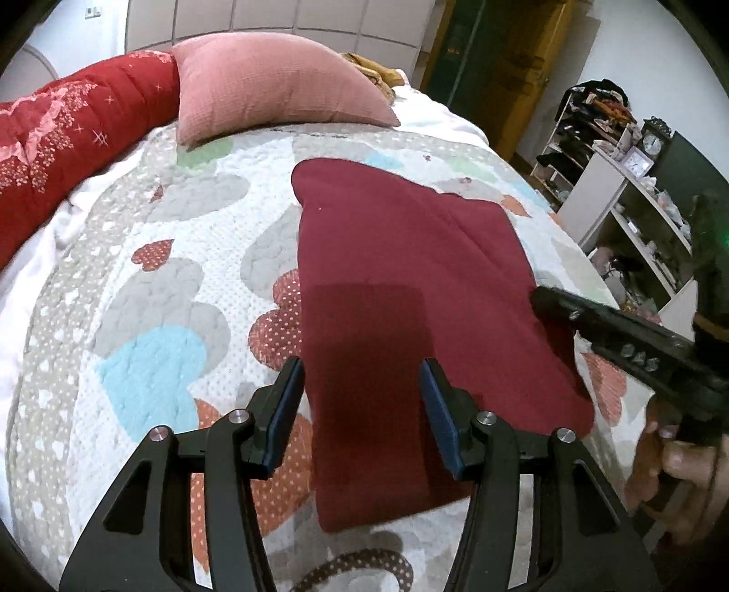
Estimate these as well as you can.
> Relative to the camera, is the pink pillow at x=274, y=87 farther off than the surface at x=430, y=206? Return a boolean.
true
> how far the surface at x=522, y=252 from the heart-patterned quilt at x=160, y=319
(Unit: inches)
about 11.5 in
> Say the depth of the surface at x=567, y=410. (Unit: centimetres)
about 13.0 cm
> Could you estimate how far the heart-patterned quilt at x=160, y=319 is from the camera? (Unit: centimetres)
about 16.8 cm
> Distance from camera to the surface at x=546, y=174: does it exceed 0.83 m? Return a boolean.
true
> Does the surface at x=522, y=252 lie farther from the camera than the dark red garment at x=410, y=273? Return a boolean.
true
